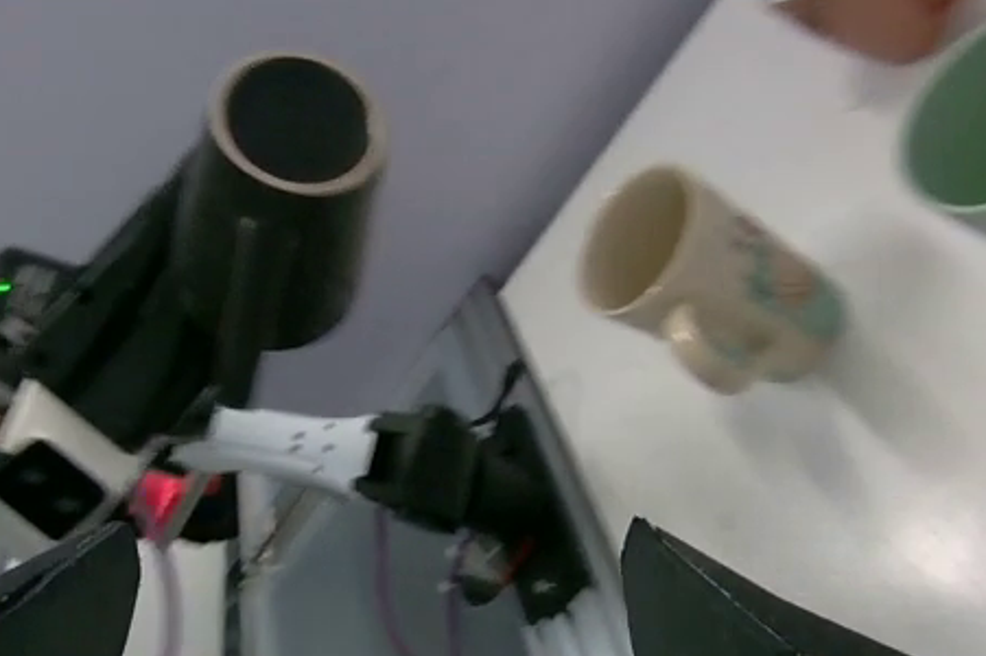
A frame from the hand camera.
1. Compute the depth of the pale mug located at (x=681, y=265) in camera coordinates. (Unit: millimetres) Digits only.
446
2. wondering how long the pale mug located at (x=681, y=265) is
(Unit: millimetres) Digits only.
158
